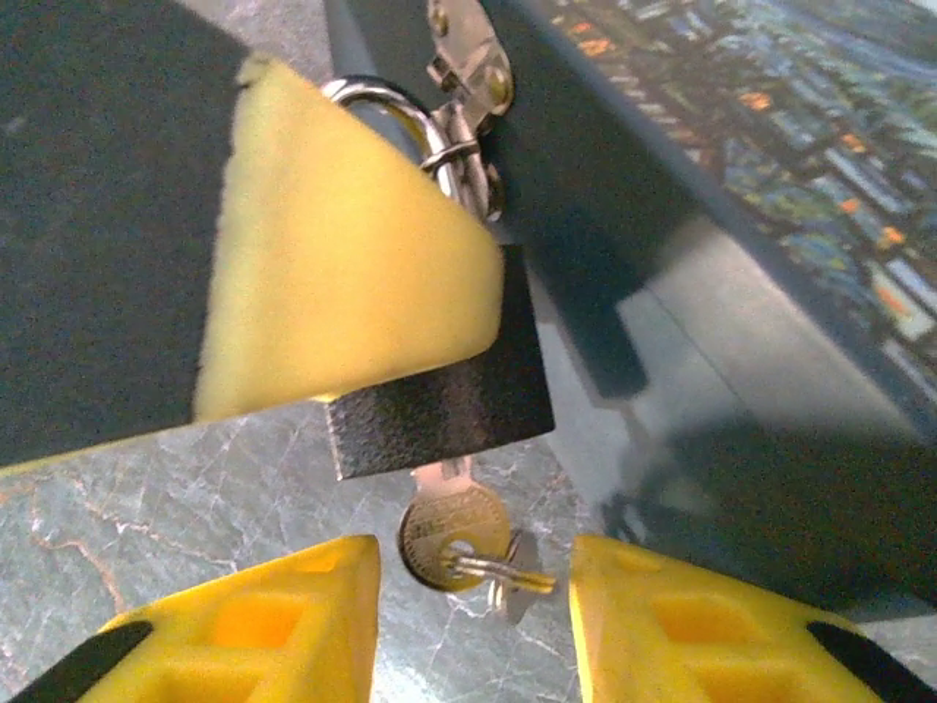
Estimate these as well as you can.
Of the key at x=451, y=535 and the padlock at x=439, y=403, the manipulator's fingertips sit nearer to the key.
